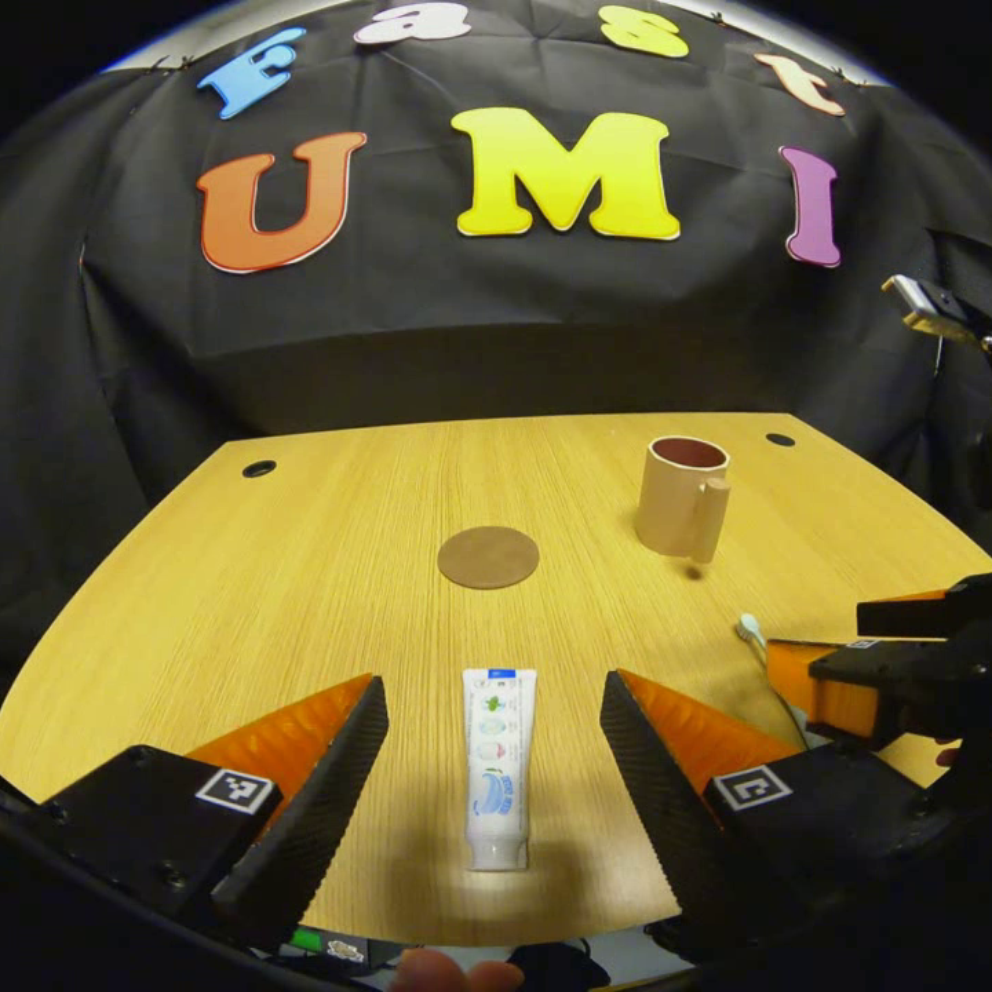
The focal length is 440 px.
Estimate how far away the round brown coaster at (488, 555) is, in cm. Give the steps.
Real size ≈ 8.3 cm
Edge pixels: (438, 557), (538, 557)
Size in pixels = 538 - 438 = 100 px
Depth = focal length × real size / size in pixels = 440 × 8.3 / 100 = 36.5 cm
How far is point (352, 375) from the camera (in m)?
0.612
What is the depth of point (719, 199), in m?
0.486
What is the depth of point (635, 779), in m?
0.098
